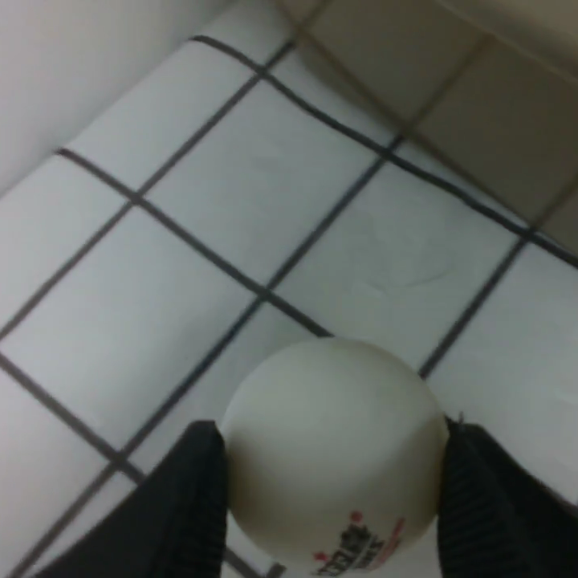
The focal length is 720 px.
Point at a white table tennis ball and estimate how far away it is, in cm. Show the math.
Position in the image: (328, 474)
Endpoints: (230, 468), (443, 445)
Size in pixels = √((443 − 230)² + (468 − 445)²) = 214 px
Actual size ≈ 3.4 cm
Distance = focal length × actual size ÷ size in pixels = 720 × 3.4 ÷ 214 = 11.4 cm
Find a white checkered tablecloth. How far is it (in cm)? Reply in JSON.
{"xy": [124, 321], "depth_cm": 16.3}
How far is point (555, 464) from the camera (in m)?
0.14
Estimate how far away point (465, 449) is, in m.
0.10
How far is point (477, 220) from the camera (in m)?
0.17
